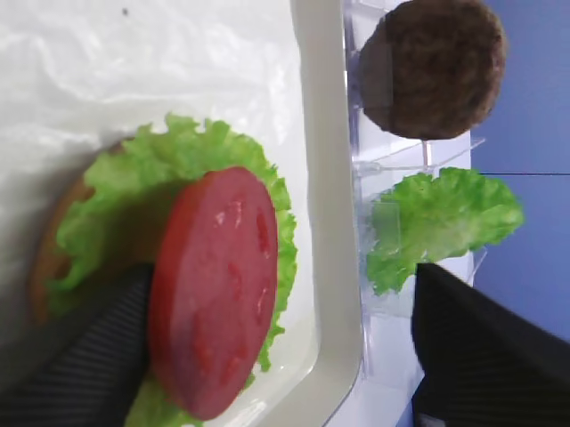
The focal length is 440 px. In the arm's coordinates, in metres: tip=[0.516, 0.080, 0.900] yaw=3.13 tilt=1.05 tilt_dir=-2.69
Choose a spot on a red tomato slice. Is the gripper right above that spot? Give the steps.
Red tomato slice: at (214, 294)
Going straight down, the gripper lands at: (230, 286)
Gap right in the picture ≈ -0.009 m
Gap up in the picture ≈ 0.000 m
Picture right, in the arm's axes = (cos(yaw), sin(yaw)) = (cos(3.13), sin(3.13)) = (-1.000, 0.012)
Picture up, in the arm's axes = (-sin(yaw), cos(yaw)) = (-0.012, -1.000)
Move = gap right × picture right + gap up × picture up = -0.009 × (-1.000, 0.012) + 0.000 × (-0.012, -1.000) = (0.009, 0.000) m
Target = tip + move = (0.516, 0.080) + (0.009, 0.000) = (0.525, 0.080) m
Distance to move = √(0.009² + 0.000²) = 0.009 m
Lined up (within 0.02 m)? 0.009 < 0.02, so yes
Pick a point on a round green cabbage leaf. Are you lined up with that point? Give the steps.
Round green cabbage leaf: at (116, 178)
Going straight down, the gripper lands at: (230, 286)
Gap right in the picture ≈ -0.021 m
Gap up in the picture ≈ 0.033 m
Picture right, in the arm's axes = (cos(yaw), sin(yaw)) = (cos(3.13), sin(3.13)) = (-1.000, 0.012)
Picture up, in the arm's axes = (-sin(yaw), cos(yaw)) = (-0.012, -1.000)
Move = gap right × picture right + gap up × picture up = -0.021 × (-1.000, 0.012) + 0.033 × (-0.012, -1.000) = (0.021, -0.033) m
Target = tip + move = (0.516, 0.080) + (0.021, -0.033) = (0.537, 0.047) m
Distance to move = √(0.021² + (-0.033)²) = 0.039 m
Lined up (within 0.02 m)? 0.039 ≥ 0.02, so no
